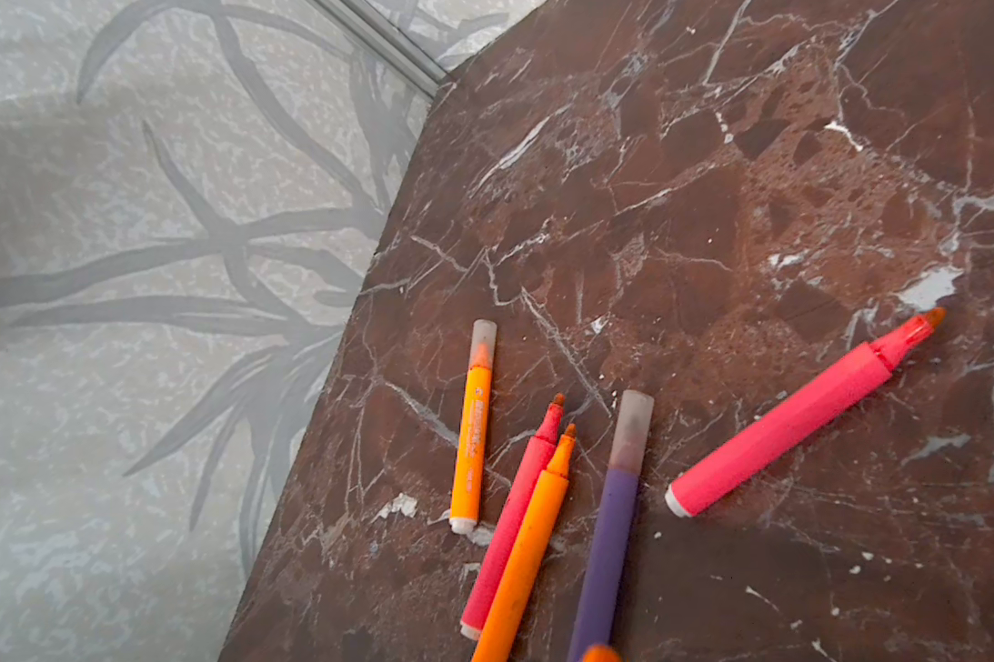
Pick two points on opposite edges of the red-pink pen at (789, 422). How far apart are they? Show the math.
True span ≈ 12.2 cm
Endpoints: (672, 509), (944, 310)
Apparent span = √((944 - 672)² + (509 - 310)²) = 337 px
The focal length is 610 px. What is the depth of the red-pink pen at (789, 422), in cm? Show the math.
Depth = focal length · true span / apparent span = 610 · 12.2 / 337 = 22.1 cm
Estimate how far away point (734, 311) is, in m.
0.287
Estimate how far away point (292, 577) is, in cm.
48.5
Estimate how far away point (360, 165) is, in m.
0.718
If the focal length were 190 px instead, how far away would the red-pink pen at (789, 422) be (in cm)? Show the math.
Depth = focal length · true span / apparent span = 190 · 12.2 / 337 = 6.9 cm
